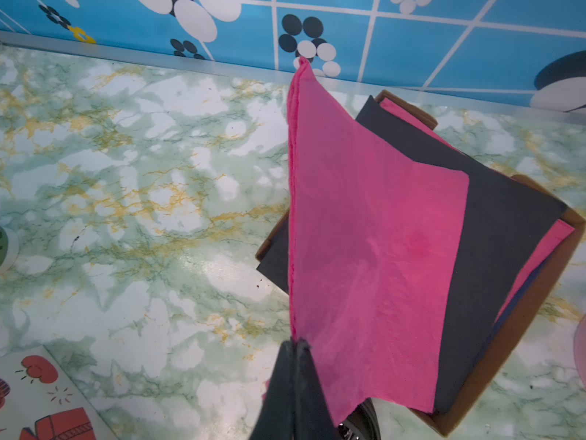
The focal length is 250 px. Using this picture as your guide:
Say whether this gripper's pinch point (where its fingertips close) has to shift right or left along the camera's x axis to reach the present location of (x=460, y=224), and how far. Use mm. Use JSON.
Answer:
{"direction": "right", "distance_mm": 152}

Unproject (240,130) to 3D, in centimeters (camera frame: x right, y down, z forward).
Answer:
(-6.8, -11.2, 32.1)

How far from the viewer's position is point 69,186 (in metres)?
0.340

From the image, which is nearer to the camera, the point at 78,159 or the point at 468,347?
the point at 468,347

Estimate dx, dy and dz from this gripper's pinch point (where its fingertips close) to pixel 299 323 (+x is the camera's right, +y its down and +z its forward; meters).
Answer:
(0.005, -0.009, 0.005)

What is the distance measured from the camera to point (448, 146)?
0.236 m

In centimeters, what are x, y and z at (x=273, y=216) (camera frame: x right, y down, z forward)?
(-2.2, -0.4, 29.7)

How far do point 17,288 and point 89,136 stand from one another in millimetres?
210

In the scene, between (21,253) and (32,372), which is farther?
(21,253)

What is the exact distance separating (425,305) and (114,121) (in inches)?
17.48

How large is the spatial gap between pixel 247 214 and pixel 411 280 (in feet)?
0.615

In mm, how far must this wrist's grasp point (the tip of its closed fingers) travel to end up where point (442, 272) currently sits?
181

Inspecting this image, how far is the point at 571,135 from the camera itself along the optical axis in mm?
272

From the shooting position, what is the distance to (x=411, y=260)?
0.215 meters

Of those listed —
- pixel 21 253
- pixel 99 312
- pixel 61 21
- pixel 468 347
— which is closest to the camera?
pixel 468 347

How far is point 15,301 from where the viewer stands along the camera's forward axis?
32.1cm

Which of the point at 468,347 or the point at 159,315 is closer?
the point at 468,347

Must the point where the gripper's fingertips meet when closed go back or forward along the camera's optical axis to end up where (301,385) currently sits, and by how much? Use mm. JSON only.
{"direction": "back", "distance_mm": 26}

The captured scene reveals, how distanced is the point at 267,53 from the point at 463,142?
0.885ft

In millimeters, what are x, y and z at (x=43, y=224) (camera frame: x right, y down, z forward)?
(-343, 5, 335)

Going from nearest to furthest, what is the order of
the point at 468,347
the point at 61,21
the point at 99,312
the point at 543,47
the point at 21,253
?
the point at 468,347 < the point at 543,47 < the point at 99,312 < the point at 21,253 < the point at 61,21

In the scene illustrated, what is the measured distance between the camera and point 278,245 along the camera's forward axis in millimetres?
236

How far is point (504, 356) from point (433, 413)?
2.80 inches

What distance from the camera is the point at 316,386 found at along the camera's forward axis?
0.070m

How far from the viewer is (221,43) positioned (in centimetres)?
33.6

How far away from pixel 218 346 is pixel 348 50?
36.3 centimetres

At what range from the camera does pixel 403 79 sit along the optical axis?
316 millimetres
